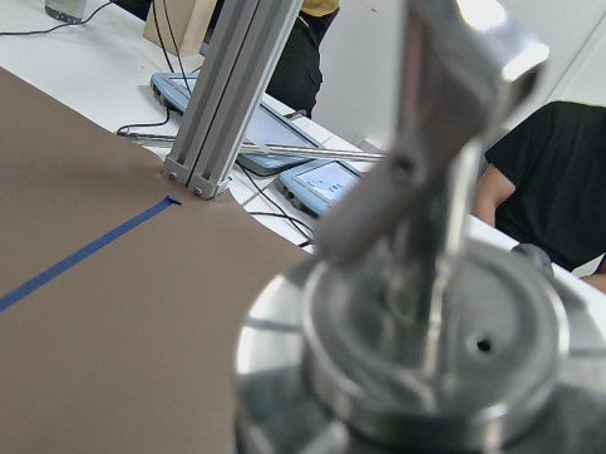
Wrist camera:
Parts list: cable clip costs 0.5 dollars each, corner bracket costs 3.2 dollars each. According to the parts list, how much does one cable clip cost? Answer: One cable clip costs 0.5 dollars.
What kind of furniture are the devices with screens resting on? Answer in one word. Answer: Table
From the viewpoint of this shot, is the spot at pixel column 512, row 49 under 47 mm away? Write 1 for yes and 0 for no. Answer: 0
Need to know if the black shirt at pixel column 587, row 197 is further from the camera than the spot at pixel column 447, row 315. Write 1 for yes and 0 for no. Answer: 1
Tell me the distance from the viewpoint to the spot at pixel column 584, row 6. Give it in mm. A rough figure will do. Answer in a sentence. Answer: The estimated depth of the spot at pixel column 584, row 6 from the camera is 2159 mm.
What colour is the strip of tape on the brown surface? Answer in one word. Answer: Blue
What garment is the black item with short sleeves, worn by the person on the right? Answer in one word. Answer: Shirt
Compute the depth of the metal post at pixel column 245, row 73 in camera coordinates. Give it in mm. A rough figure will do. Answer in a sentence. Answer: In this image, the depth of the metal post at pixel column 245, row 73 is roughly 581 mm.
